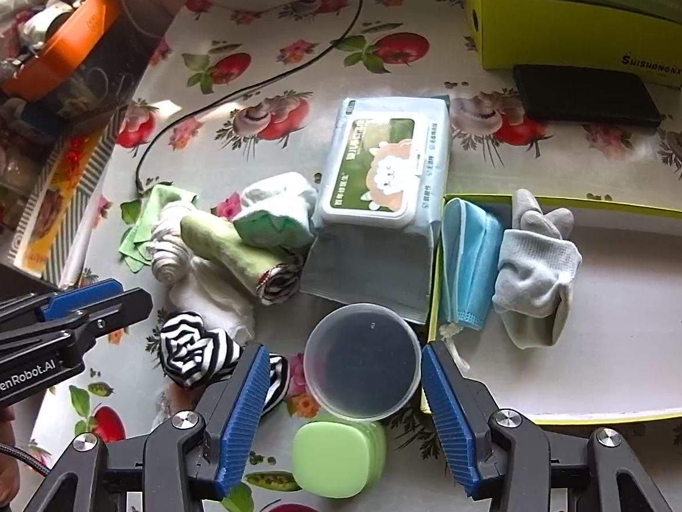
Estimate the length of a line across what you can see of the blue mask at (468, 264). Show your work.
Actual size ≈ 8.7 cm
Edge pixels: (462, 329), (474, 204)
Size in the image = sqrt((474 - 462)^2 + (329 - 204)^2) = 126 px
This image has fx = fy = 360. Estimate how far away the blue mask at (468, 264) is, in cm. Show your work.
Depth = focal length * actual size / size in the image = 360 * 8.7 / 126 = 24.9 cm
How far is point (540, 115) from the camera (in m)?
0.281
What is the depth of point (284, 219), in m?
0.250
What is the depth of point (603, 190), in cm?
24.4
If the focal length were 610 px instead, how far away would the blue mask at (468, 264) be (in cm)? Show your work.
Depth = focal length * actual size / size in the image = 610 * 8.7 / 126 = 42.1 cm
